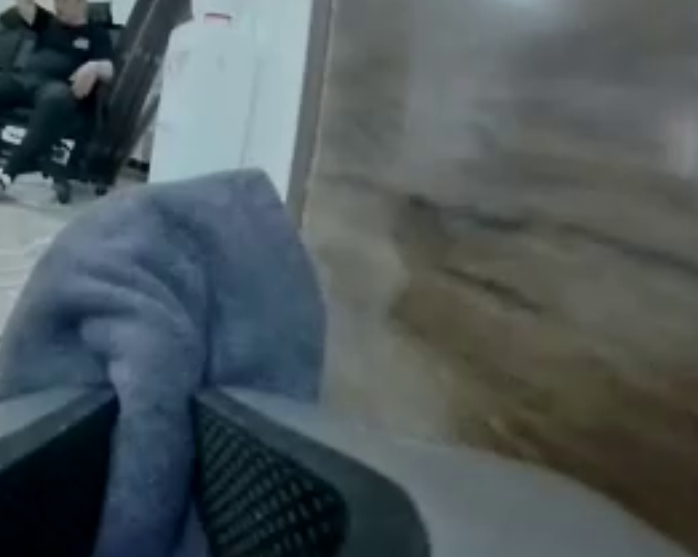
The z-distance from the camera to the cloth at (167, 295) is 10 cm.
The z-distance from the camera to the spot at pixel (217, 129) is 130 cm.
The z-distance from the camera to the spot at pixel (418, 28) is 13 cm.
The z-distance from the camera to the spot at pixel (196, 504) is 11 cm.
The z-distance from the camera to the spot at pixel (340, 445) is 9 cm.
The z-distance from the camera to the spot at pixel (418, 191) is 14 cm.
